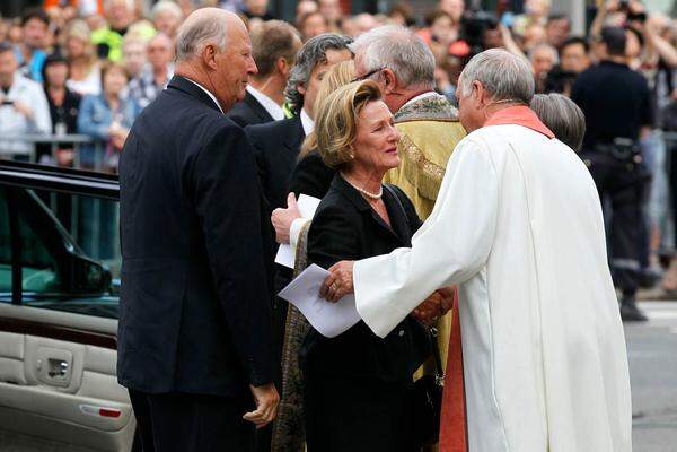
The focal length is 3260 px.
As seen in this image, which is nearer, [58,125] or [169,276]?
[169,276]

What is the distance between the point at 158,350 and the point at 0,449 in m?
2.93

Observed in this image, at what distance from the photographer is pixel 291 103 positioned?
44.5 feet

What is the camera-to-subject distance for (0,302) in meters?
13.0

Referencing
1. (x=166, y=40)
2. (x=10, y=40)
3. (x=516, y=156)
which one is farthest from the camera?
(x=10, y=40)

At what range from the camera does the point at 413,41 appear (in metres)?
11.9

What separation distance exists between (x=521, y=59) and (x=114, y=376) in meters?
2.43

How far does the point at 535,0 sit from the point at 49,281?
960 inches

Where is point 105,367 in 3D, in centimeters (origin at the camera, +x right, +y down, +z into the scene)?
(-86, 53, 1210)

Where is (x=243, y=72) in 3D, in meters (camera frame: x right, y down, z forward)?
(-0.30, -0.48, 10.28)

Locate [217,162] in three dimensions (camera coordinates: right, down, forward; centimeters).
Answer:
(-36, -19, 962)

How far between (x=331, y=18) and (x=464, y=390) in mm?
24422

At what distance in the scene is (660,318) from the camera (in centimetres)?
2616

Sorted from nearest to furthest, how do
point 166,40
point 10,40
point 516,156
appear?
point 516,156 < point 166,40 < point 10,40

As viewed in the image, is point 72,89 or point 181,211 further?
point 72,89

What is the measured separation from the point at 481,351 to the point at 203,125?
107cm

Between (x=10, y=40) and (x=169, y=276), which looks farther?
(x=10, y=40)

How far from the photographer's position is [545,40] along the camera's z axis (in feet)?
113

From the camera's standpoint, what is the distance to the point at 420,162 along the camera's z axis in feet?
38.0

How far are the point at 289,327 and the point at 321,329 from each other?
3.05ft

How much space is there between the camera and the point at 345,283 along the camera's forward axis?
32.7ft

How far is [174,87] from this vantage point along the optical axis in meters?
10.2

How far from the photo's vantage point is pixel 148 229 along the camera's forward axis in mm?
9828
